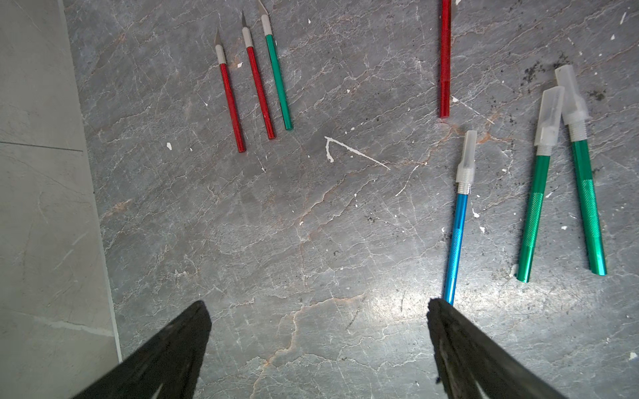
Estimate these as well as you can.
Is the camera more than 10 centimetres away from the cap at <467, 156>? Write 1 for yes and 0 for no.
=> 1
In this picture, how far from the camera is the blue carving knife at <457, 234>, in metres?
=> ~0.188 metres
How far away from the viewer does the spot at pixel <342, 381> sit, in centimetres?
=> ~22.5 centimetres
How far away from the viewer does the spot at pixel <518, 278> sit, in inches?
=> ~7.0 inches
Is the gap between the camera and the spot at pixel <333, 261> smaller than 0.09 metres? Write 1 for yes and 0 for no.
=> 0
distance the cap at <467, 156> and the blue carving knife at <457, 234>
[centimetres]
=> ~6.1 centimetres
